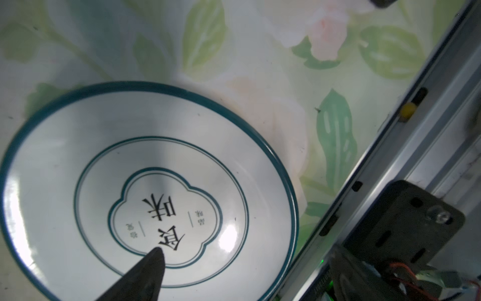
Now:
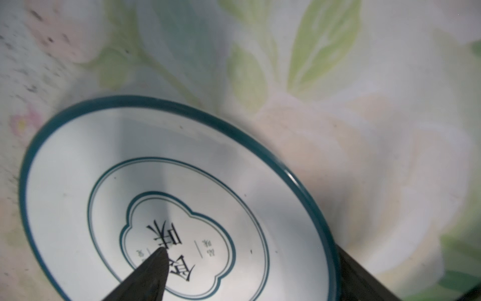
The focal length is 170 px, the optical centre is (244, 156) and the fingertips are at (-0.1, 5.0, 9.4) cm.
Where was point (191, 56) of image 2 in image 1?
[101, 38]
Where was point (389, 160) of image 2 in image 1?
[260, 123]
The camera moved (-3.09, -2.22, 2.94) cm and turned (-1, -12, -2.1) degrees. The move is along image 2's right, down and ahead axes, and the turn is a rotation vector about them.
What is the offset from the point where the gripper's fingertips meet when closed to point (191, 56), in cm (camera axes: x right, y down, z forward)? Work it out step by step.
Same point in image 1: (101, 38)
Lens distortion: small
With the camera's turn undone = (101, 38) rotated by (1, 12, 2.1) degrees = (156, 46)
Disparity in x = 156 − 191 = -35 px
Pixels from centre = 156 − 244 = -88 px
Depth = (focal length × move right − pixels from centre × move ahead) ÷ disparity = (170 × (-3.09) − (-88) × 2.94) ÷ (-35) = (-525.3 − (-258.72)) ÷ (-35) = -266.58 ÷ (-35) = 7.6 cm
Right of the camera ≈ -2.4 cm
Down from the camera ≈ -4.2 cm
Offset = (right, down, depth) − fingertips = (-2.4, -4.2, 7.6) − (-0.1, 5.0, 9.4) = (-2.3, -9.2, -1.8) cm
Between the fingers? no
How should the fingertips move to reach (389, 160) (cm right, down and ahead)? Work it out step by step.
Same point in image 1: (260, 123)
Lens distortion: small
With the camera's turn undone = (260, 123) rotated by (1, 12, 2.1) degrees = (299, 120)
Disparity in x = 299 − 389 = -90 px
Pixels from centre = 299 − 244 = 55 px
Depth = (focal length × move right − pixels from centre × move ahead) ÷ disparity = (170 × (-3.09) − 55 × 2.94) ÷ (-90) = (-525.3 − 161.7) ÷ (-90) = -687 ÷ (-90) = 7.6 cm
Right of the camera = (x − centre x) × depth ÷ focal length = (389 − 244) × 7.6 ÷ 170 = 6.5 cm
Down from the camera = (y − centre y) × depth ÷ focal length = (160 − 156) × 7.6 ÷ 170 = 0.2 cm
Offset = (right, down, depth) − fingertips = (6.5, 0.2, 7.6) − (-0.1, 5.0, 9.4) = (6.6, -4.8, -1.8) cm
Between the fingers? no
